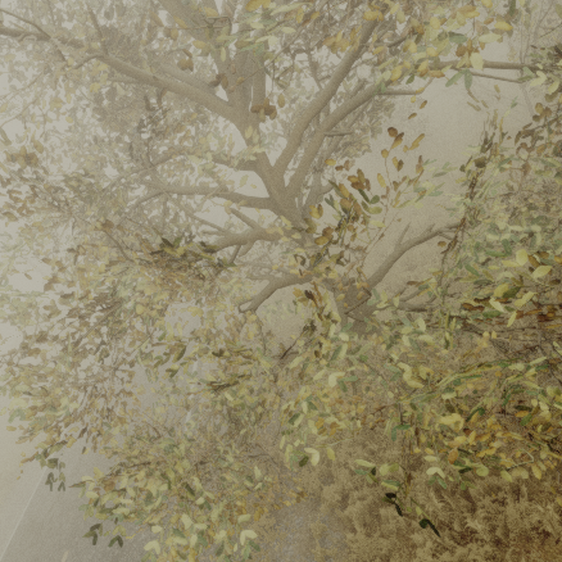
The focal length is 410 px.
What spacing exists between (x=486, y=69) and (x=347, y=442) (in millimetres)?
22342

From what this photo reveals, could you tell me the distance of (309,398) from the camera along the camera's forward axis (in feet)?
12.6

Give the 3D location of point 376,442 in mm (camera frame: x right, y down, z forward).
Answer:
(1749, 3009, 7641)

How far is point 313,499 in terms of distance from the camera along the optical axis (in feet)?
25.7

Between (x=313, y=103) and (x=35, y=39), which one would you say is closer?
(x=35, y=39)

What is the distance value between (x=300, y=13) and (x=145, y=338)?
4.41m

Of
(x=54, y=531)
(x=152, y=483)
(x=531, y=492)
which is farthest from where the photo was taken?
(x=54, y=531)

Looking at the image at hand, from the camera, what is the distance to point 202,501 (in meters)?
4.36

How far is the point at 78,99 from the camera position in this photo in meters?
8.63

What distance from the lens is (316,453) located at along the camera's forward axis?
13.6ft

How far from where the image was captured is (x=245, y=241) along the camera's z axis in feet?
20.2

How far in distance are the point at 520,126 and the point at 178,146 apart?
13746 mm

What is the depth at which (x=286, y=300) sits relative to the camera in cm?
1423

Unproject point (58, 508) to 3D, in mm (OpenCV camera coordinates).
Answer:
(-6960, 7103, 12084)

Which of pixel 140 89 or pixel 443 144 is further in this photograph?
pixel 443 144

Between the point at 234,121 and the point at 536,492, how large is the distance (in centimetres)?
707

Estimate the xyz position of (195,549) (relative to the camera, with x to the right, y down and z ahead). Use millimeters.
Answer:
(-850, 2649, 3884)

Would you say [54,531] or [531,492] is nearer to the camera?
[531,492]

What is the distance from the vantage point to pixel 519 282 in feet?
11.3

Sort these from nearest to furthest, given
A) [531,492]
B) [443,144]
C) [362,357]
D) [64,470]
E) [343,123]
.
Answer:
[362,357] → [531,492] → [343,123] → [64,470] → [443,144]

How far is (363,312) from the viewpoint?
7.65 m

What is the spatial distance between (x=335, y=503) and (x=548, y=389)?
17.1ft

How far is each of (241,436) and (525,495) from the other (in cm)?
429
